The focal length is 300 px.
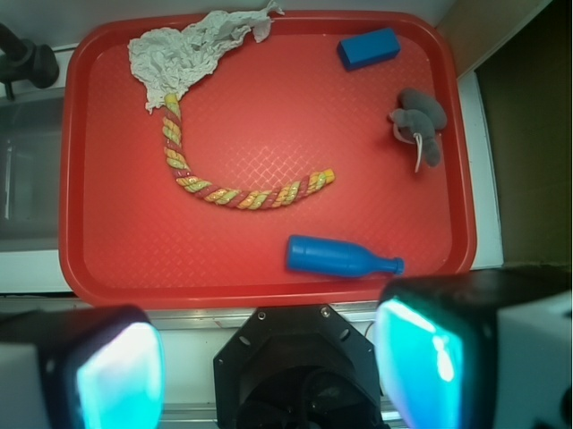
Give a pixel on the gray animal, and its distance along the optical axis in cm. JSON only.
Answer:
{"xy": [422, 121], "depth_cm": 29.0}

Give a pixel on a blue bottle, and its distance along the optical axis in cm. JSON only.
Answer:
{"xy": [340, 258], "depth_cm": 27.0}

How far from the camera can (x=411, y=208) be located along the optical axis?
30.5 centimetres

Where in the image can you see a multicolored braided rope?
[243, 200]

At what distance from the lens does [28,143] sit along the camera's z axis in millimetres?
307

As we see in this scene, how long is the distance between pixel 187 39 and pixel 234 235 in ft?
0.690

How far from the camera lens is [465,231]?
11.55 inches

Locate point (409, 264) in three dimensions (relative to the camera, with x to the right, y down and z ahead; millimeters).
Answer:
(140, 47, 296)

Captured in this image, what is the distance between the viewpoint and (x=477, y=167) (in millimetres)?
316

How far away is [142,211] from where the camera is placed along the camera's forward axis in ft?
0.972

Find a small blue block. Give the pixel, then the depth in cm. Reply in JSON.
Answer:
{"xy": [367, 47], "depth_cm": 31.3}

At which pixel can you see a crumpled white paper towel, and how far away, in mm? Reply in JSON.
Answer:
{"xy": [183, 49], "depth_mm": 303}

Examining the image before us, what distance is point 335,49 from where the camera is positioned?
1.059ft

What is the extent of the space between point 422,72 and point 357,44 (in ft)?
0.269

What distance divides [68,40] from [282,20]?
9.66 inches

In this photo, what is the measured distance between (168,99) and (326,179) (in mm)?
181

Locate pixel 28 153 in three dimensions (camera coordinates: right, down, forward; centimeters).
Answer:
(-27.0, -7.3, 30.6)

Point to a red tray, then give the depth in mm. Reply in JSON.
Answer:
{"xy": [268, 285], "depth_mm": 289}

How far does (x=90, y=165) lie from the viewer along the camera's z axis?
30.0 centimetres

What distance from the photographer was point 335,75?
0.320 m
